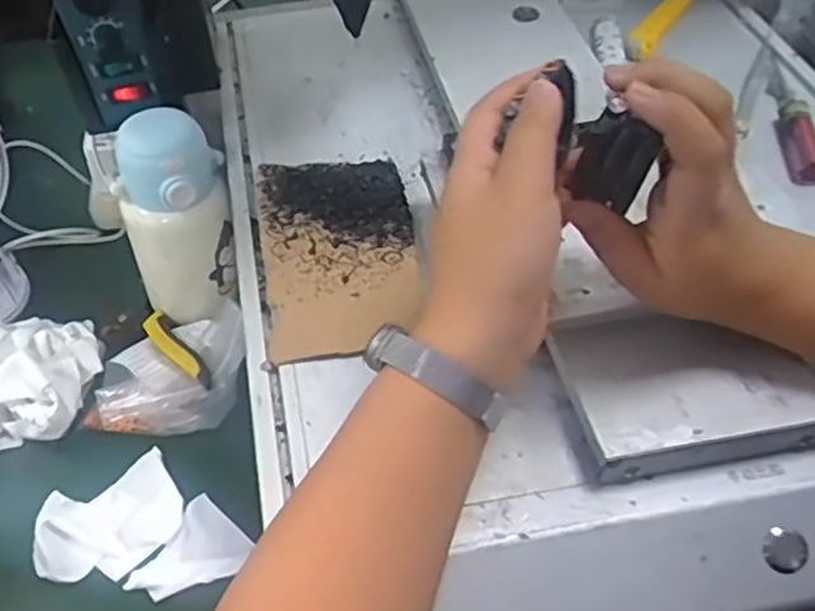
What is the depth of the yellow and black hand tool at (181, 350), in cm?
59.0
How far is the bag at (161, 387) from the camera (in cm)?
58.5
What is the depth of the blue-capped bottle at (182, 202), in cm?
57.7
